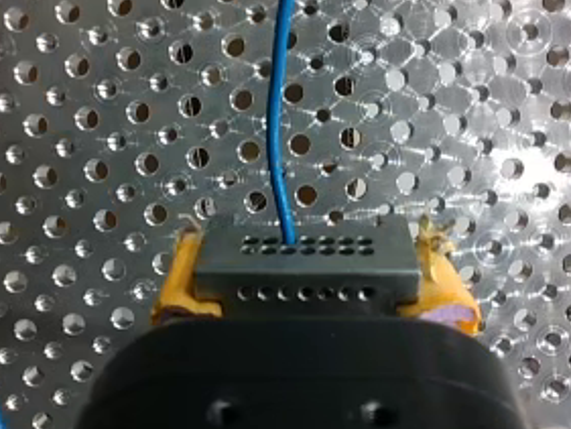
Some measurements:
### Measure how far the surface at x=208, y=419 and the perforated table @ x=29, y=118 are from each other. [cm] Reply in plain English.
The distance is about 20.3 cm.

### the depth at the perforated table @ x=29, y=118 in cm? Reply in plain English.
That's 24.2 cm.

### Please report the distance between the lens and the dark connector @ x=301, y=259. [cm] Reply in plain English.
Depth: 11.7 cm.

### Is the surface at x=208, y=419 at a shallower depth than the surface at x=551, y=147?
Yep.

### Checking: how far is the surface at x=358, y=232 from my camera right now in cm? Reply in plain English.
Approximately 12.6 cm.

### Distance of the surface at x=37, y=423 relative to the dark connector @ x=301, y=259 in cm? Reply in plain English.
About 19.3 cm, straight-line.

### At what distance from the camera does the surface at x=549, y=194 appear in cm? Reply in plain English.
Its depth is about 23.5 cm.

